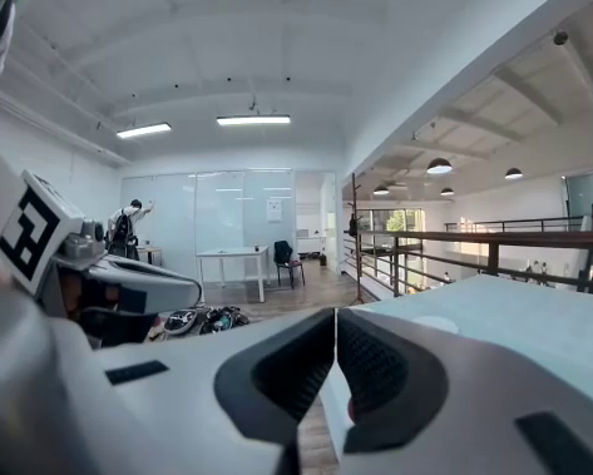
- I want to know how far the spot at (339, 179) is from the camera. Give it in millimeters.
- I'd say 3890 millimeters.
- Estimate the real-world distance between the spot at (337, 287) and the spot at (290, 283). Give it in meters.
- roughly 0.894 meters
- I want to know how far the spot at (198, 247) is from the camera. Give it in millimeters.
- The spot at (198, 247) sits about 4037 millimeters away.
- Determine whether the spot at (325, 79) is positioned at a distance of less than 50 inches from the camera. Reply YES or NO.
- NO
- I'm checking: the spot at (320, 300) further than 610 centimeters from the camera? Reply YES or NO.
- NO
